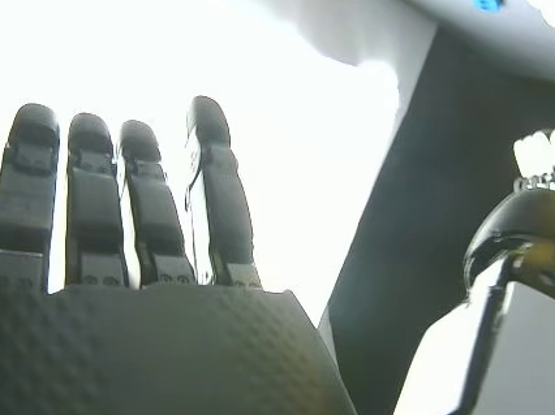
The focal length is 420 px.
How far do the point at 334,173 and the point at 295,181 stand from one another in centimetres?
7.9

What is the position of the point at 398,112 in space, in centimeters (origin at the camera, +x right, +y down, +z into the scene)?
(19.6, -15.4, 72.3)

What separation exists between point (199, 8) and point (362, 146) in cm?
34.3

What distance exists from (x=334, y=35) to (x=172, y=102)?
247 mm

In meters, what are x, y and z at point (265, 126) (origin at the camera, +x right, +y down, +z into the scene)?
(-0.017, -0.104, 0.562)

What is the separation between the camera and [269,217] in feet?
2.048

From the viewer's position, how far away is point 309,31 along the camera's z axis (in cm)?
55.6

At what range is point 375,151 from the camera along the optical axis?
2.367ft

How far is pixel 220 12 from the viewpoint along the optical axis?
47.4 centimetres

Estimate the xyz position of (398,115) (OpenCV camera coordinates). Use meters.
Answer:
(0.197, -0.150, 0.727)

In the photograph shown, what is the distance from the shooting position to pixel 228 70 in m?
0.501

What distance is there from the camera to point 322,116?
61.9 cm

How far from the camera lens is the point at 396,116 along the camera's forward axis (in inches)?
28.47

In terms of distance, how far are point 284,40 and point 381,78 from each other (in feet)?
0.656

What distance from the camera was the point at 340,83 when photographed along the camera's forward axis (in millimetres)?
621

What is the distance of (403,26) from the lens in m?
0.664
